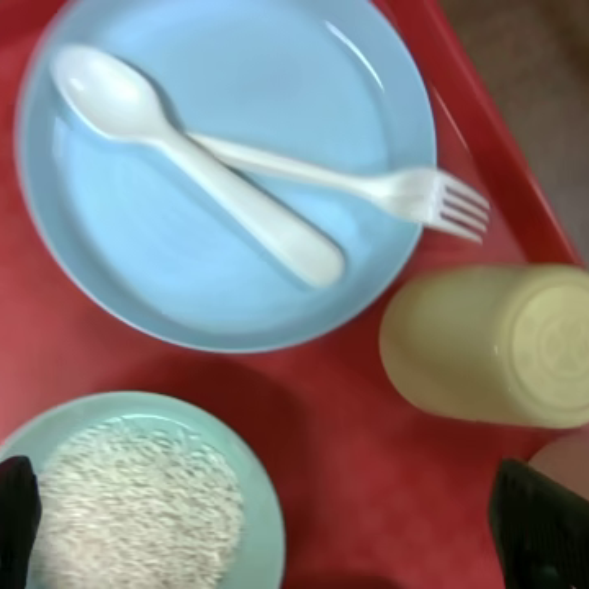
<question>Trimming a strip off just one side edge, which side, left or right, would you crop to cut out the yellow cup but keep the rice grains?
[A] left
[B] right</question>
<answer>B</answer>
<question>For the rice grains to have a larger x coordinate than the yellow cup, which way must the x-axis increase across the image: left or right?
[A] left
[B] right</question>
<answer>A</answer>
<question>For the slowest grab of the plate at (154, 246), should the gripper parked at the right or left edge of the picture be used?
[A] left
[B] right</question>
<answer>B</answer>
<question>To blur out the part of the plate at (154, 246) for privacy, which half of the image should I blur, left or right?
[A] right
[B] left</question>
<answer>B</answer>
